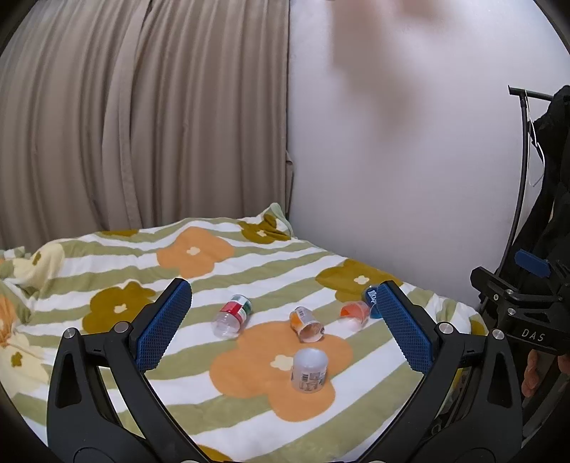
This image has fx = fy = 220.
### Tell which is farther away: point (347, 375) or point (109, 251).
Point (109, 251).

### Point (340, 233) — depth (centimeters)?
About 108.1cm.

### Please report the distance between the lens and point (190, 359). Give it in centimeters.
About 37.1cm.

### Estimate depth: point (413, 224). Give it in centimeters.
About 77.0cm.

